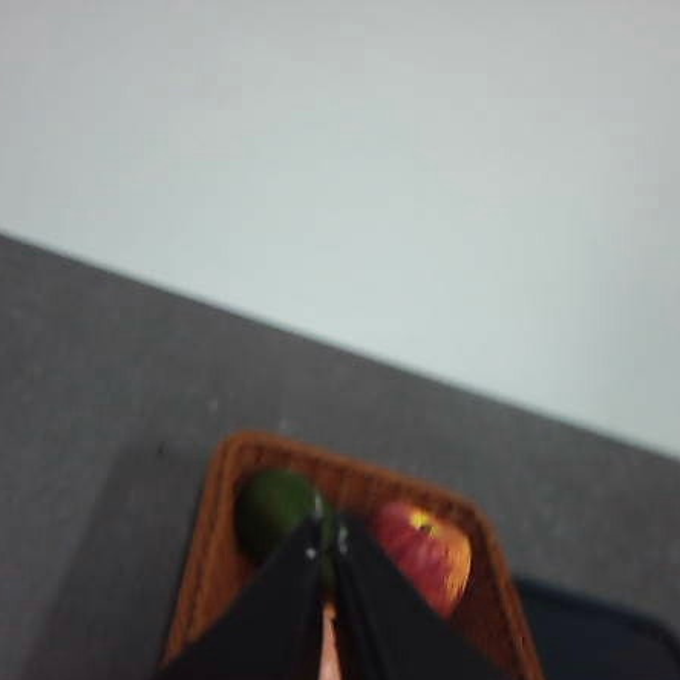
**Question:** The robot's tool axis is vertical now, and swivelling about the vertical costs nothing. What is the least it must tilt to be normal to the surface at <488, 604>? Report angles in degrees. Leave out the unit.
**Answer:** 66

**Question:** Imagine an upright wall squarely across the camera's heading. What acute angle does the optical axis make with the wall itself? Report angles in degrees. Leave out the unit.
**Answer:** 66

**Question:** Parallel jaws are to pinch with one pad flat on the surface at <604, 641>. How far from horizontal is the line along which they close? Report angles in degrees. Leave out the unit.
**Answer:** 89

